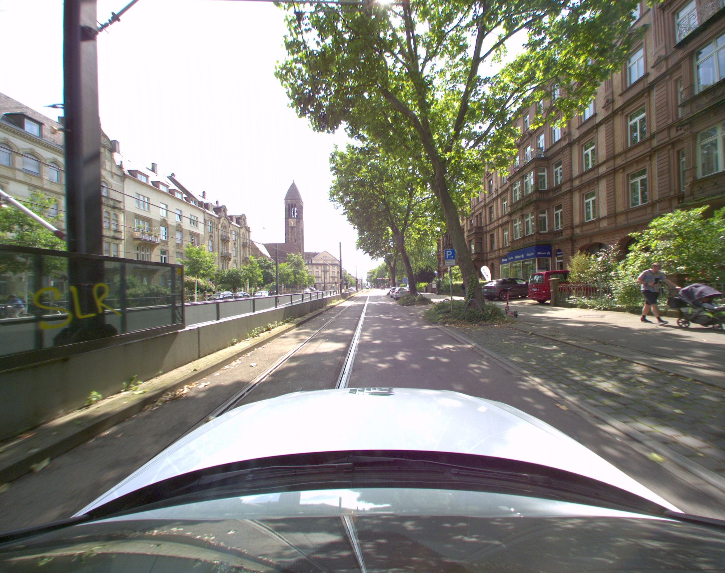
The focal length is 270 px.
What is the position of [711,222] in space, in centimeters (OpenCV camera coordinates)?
(1339, -241, 1056)

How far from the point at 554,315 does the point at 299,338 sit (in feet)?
33.4

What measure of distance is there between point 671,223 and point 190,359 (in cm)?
1475

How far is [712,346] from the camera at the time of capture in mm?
5426

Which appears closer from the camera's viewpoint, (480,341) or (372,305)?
(480,341)

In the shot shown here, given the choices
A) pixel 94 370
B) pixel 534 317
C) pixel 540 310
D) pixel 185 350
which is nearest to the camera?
pixel 94 370

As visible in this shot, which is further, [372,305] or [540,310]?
[372,305]

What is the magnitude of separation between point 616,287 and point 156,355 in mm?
15127

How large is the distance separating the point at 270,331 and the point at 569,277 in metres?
15.1

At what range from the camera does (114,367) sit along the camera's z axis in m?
3.64

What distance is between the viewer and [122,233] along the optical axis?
1313 inches

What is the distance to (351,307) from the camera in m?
20.9

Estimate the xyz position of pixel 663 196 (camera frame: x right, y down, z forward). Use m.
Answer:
(16.01, -4.69, 14.66)

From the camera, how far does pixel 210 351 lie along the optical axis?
585 centimetres

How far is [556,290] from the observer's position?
14.8m

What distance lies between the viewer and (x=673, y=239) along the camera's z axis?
9083mm

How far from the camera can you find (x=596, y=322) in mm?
9047

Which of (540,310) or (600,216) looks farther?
(600,216)

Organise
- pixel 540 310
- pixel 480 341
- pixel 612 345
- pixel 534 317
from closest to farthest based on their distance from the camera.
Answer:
pixel 612 345, pixel 480 341, pixel 534 317, pixel 540 310

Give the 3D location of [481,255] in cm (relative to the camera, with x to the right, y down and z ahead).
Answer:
(1600, -409, 3802)

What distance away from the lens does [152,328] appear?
430cm

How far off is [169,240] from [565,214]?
1970 inches

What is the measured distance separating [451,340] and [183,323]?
6442 millimetres
